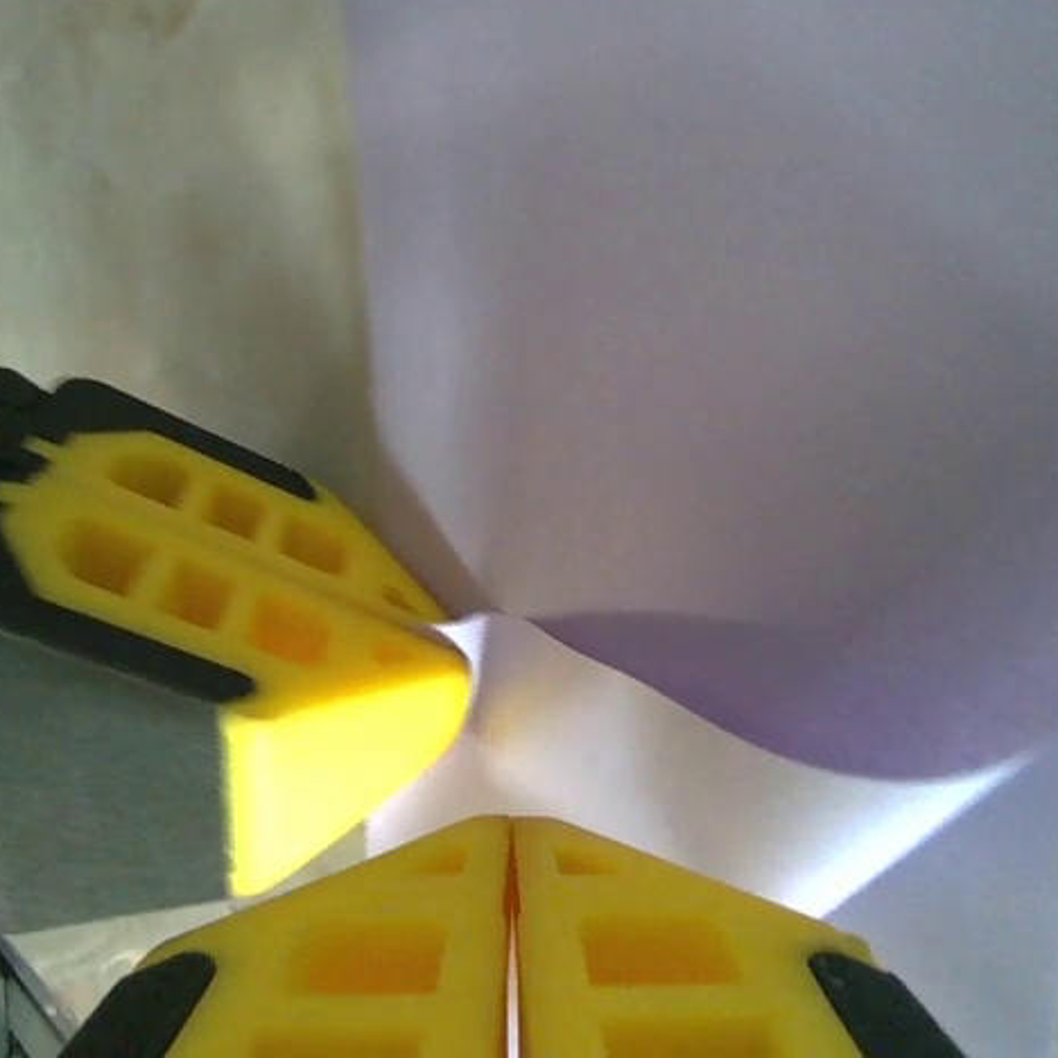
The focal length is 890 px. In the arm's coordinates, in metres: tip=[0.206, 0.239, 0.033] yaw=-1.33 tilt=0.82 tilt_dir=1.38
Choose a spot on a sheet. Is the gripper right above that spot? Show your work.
Sheet: at (756, 313)
Going straight down, the gripper lands at: (656, 786)
Offset right in the picture ~ 0.012 m
Offset up in the picture ~ 0.057 m
Picture right, in the arm's axes = (cos(yaw), sin(yaw)) = (cos(-1.33), sin(-1.33)) = (0.238, -0.971)
Picture up, in the arm's axes = (-sin(yaw), cos(yaw)) = (0.971, 0.238)
Move = offset right * picture right + offset up * picture up = 0.012 * (0.238, -0.971) + 0.057 * (0.971, 0.238) = (0.058, 0.002) m
New position = tip + move = (0.206, 0.239) + (0.058, 0.002) = (0.264, 0.241) m
Length of the move = sqrt(0.058**2 + 0.002**2) = 0.058 m
Lined up (within 0.02 m)? 0.058 >= 0.02, so no
